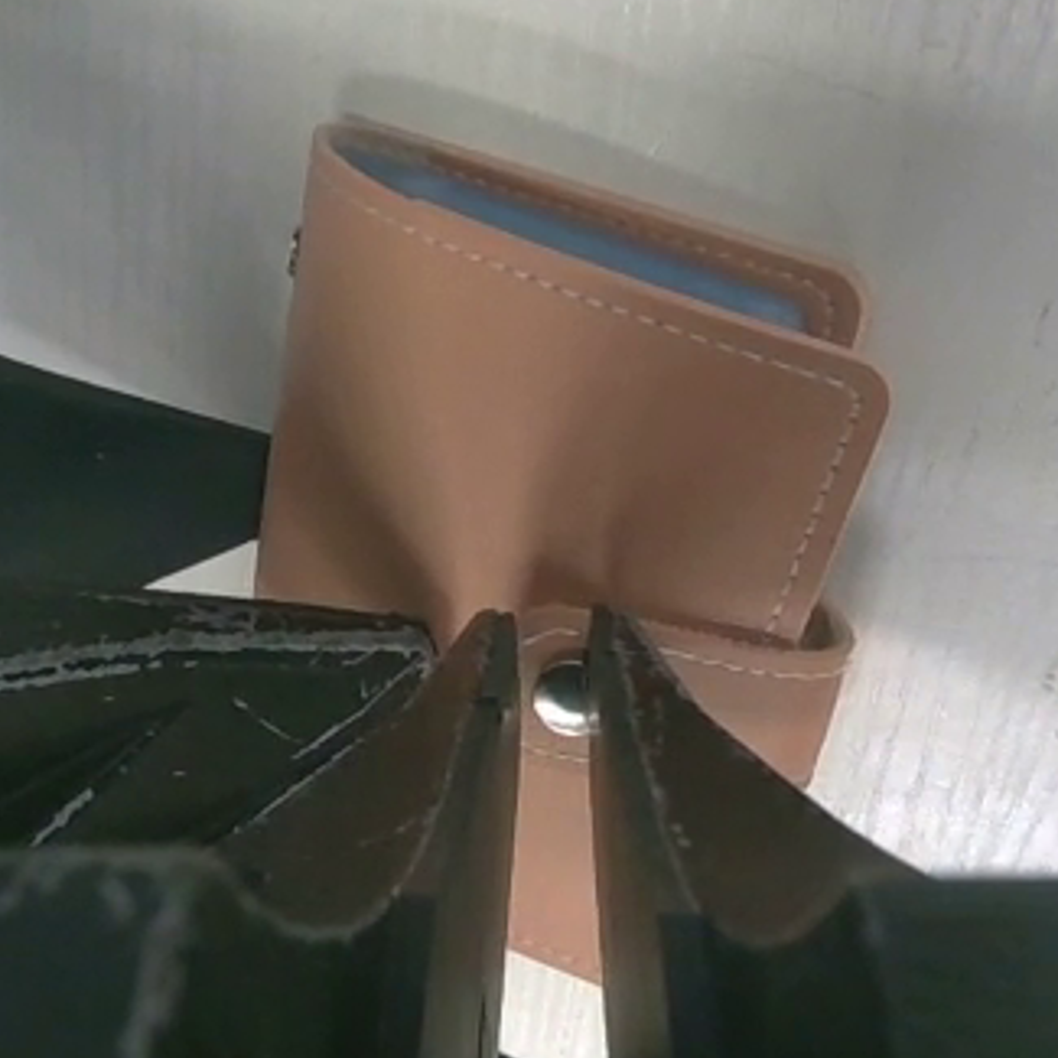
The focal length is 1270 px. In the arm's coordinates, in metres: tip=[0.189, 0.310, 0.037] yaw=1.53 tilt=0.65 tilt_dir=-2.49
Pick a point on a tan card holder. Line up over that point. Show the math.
Tan card holder: pixel (548, 421)
Where the gripper would land: (570, 618)
Gap right in the picture: about -0.004 m
Gap up in the picture: about 0.024 m
Picture right, in the arm's axes = (cos(yaw), sin(yaw)) = (cos(1.53), sin(1.53)) = (0.041, 0.999)
Picture up, in the arm's axes = (-sin(yaw), cos(yaw)) = (-0.999, 0.041)
Move = gap right * picture right + gap up * picture up = -0.004 * (0.041, 0.999) + 0.024 * (-0.999, 0.041) = (-0.024, -0.003) m
New position = tip + move = (0.189, 0.310) + (-0.024, -0.003) = (0.165, 0.307) m
Distance to move = sqrt((-0.024)^2 + (-0.003)^2) = 0.024 m
Lined up already (within 0.02 m)? 0.024 >= 0.02, so no
